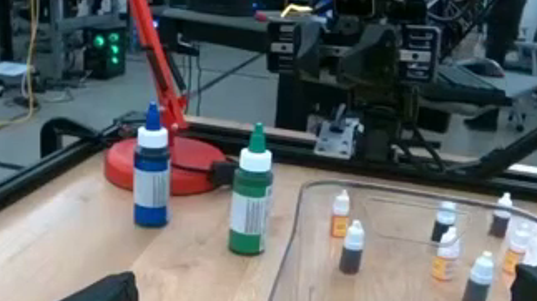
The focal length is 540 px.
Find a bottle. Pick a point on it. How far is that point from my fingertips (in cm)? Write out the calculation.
Where the fingertips would meet: at (320, 282), depth ≈ 11.0 cm
Bottle: at (253, 180), depth ≈ 46.4 cm
Forward = object depth - fingertip depth = 46.4 - 11.0 = 35.4 cm
Right of the fingertips ≈ -2.5 cm
Down from the fingertips ≈ -2.6 cm
Distance = √(forward² + right² + down²) = √(35.4² + (-2.5)² + (-2.6)²) = 35.6 cm
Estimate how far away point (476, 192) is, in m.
0.693
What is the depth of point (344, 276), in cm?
44.2
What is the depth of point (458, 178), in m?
0.695
